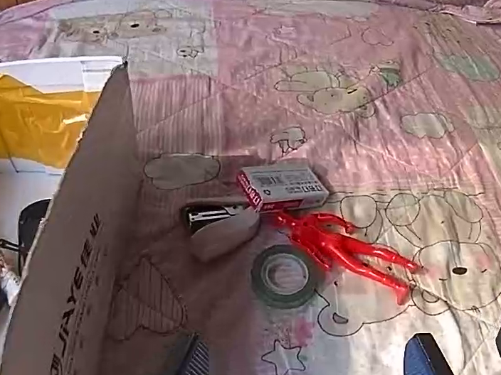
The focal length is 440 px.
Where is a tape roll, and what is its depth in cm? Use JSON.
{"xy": [285, 276], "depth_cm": 31.5}
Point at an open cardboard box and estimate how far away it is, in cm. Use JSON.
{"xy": [71, 258], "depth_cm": 20.3}
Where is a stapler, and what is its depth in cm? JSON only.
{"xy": [220, 230], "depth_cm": 31.3}
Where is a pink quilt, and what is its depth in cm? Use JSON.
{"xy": [484, 145], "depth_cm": 45.8}
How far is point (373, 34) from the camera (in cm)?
58.0
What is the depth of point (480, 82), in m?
0.55
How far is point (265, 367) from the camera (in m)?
0.28
